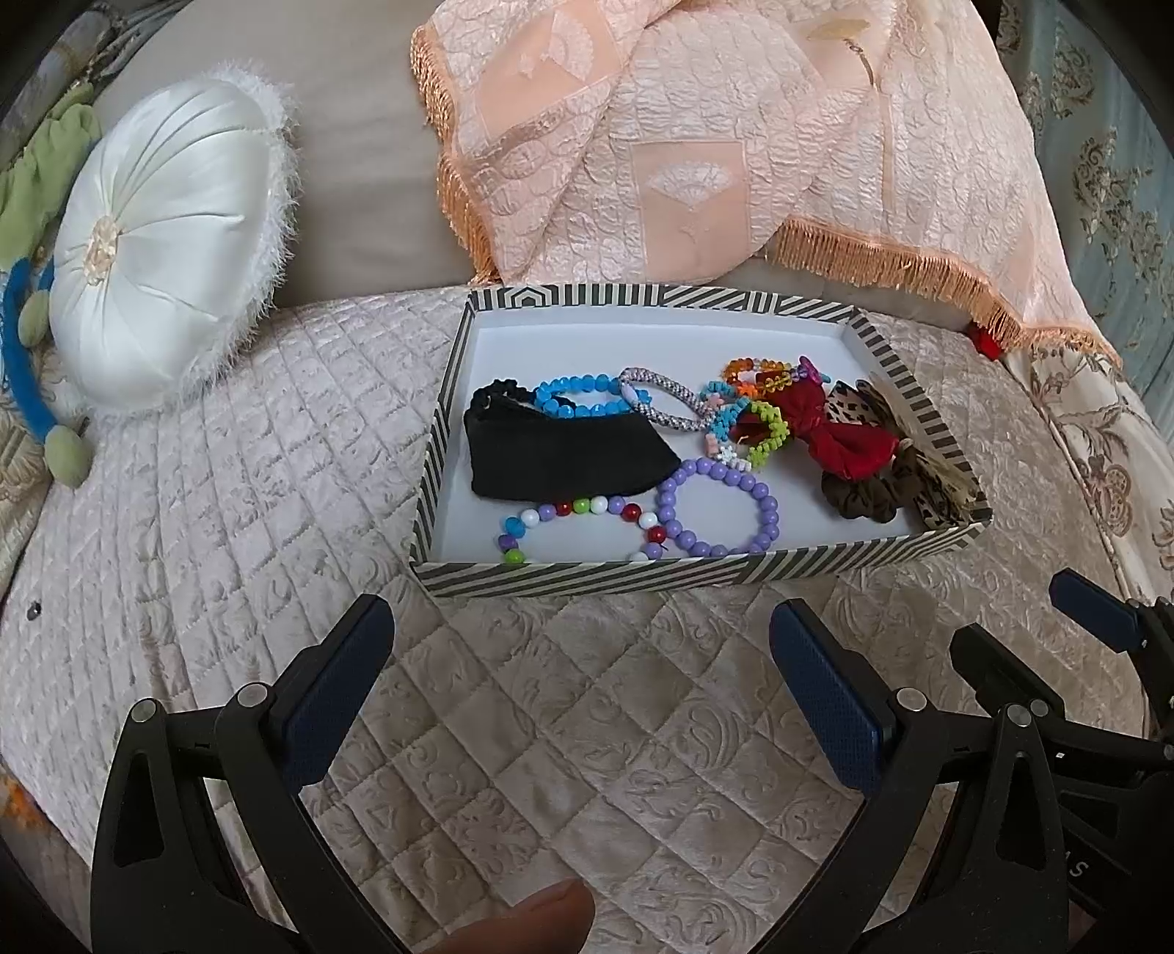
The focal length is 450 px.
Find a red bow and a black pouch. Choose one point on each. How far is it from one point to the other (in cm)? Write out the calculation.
Red bow: pixel (850, 452), depth ≈ 22.4 cm
Black pouch: pixel (527, 455), depth ≈ 21.5 cm
Difference across the image ≈ 17.8 cm
Depth difference = 22.4 - 21.5 = 0.9 cm
Straight-line distance = √(difference across the image² + depth difference²) = √(17.8² + 0.9²) = 17.8 cm
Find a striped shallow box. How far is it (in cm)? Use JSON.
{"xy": [829, 558], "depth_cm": 19.5}
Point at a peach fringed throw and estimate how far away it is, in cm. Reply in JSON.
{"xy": [617, 140], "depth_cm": 31.5}
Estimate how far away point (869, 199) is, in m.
0.30
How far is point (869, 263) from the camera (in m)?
0.35
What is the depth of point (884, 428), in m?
0.25
